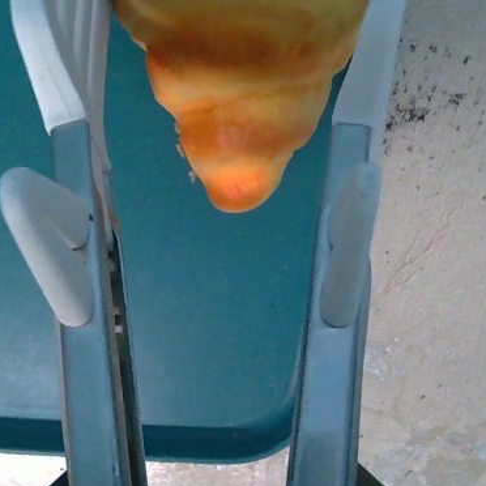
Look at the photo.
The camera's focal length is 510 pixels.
After a forward step of 4 centimeters, would the gripper's fingertips sit short of the croissant at (242, 71)? (yes/no) Answer: Yes.
To avoid the croissant at (242, 71), does the gripper need to move down or up in the image? Answer: down
